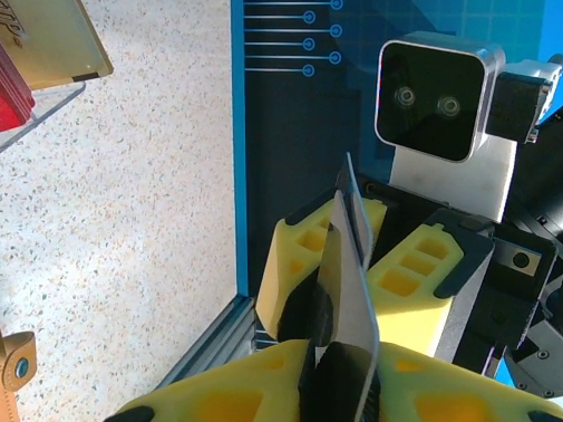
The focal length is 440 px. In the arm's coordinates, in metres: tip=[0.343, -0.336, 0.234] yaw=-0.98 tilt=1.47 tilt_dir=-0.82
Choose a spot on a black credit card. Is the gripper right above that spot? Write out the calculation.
Black credit card: pixel (351, 271)
Going straight down, the gripper lands: left of the picture
Offset right in the picture ≈ -0.003 m
Offset up in the picture ≈ 0.022 m
Picture right, in the arm's axes = (cos(yaw), sin(yaw)) = (cos(-0.98), sin(-0.98)) = (0.557, -0.830)
Picture up, in the arm's axes = (-sin(yaw), cos(yaw)) = (0.830, 0.557)
Move = offset right × picture right + offset up × picture up = -0.003 × (0.557, -0.830) + 0.022 × (0.830, 0.557) = (0.017, 0.015) m
New position = tip + move = (0.343, -0.336) + (0.017, 0.015) = (0.360, -0.321) m
Distance to move = √(0.017² + 0.015²) = 0.023 m
Lined up (within 0.02 m)? 0.023 ≥ 0.02, so no
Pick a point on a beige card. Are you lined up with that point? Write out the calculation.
Beige card: pixel (34, 2)
Going straight down, the gripper lands: left of the picture
Offset right in the picture ≈ 0.110 m
Offset up in the picture ≈ 0.087 m
Picture right, in the arm's axes = (cos(yaw), sin(yaw)) = (cos(-0.98), sin(-0.98)) = (0.557, -0.830)
Picture up, in the arm's axes = (-sin(yaw), cos(yaw)) = (0.830, 0.557)
Move = offset right × picture right + offset up × picture up = 0.110 × (0.557, -0.830) + 0.087 × (0.830, 0.557) = (0.133, -0.043) m
New position = tip + move = (0.343, -0.336) + (0.133, -0.043) = (0.476, -0.379) m
Distance to move = √(0.133² + (-0.043)²) = 0.140 m
Lined up (within 0.02 m)? 0.140 ≥ 0.02, so no
